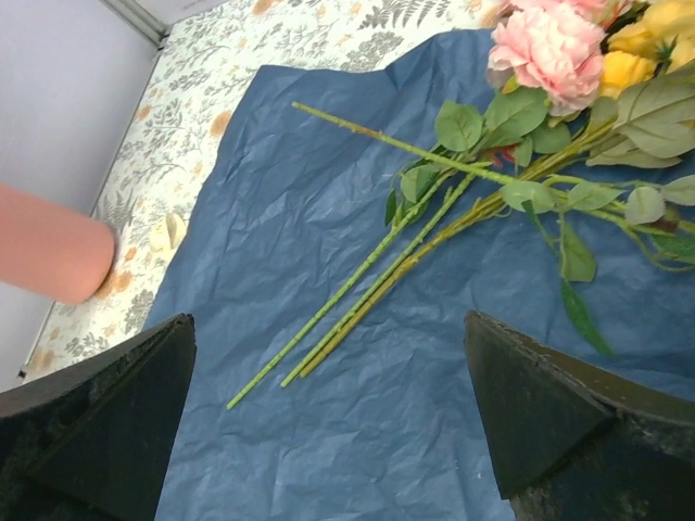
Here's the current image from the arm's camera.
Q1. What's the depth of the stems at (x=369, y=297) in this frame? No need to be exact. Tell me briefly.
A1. About 37 cm.

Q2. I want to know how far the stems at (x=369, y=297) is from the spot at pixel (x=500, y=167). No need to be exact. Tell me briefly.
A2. Around 14 cm.

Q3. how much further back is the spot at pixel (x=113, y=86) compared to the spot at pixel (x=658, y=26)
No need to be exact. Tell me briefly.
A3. I'd say 51 cm.

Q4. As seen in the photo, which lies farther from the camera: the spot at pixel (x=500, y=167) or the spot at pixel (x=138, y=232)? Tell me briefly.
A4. I'd go with the spot at pixel (x=138, y=232).

